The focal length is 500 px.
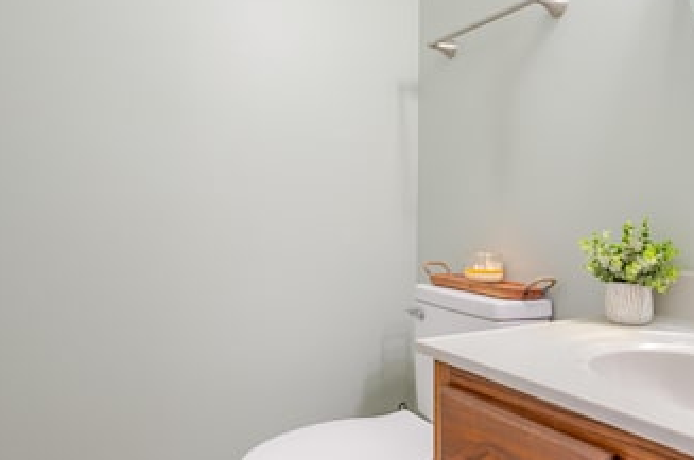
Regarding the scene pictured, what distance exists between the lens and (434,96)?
1.73m

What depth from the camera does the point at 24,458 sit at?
1357 mm

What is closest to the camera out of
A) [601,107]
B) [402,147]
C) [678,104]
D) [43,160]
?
[678,104]

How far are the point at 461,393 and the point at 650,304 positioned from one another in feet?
1.49

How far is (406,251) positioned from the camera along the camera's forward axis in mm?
1784

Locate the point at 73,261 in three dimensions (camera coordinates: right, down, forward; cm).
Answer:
(-65, 9, 142)

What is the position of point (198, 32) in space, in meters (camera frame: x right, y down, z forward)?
(-0.38, -0.53, 1.56)

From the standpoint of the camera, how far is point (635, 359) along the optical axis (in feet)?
2.40

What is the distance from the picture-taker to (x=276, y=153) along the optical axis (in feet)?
5.30

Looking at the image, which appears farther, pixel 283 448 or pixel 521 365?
pixel 283 448

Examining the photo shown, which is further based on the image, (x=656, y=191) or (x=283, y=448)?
(x=283, y=448)

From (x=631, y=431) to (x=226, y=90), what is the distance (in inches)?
55.2

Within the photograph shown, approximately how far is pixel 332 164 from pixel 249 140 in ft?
0.84

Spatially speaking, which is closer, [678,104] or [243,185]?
[678,104]

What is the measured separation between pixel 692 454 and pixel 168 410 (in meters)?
1.36

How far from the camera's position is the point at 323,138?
1.68m

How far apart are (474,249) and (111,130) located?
102 centimetres

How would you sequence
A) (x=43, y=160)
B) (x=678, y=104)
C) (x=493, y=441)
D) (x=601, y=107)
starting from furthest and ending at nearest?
1. (x=43, y=160)
2. (x=601, y=107)
3. (x=678, y=104)
4. (x=493, y=441)

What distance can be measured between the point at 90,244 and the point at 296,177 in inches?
22.1

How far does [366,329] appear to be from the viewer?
170 centimetres

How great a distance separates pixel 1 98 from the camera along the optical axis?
1.39 m

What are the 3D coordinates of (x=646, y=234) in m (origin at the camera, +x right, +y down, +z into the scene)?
(0.61, 0.01, 0.91)

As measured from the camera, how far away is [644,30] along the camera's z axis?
3.30 ft
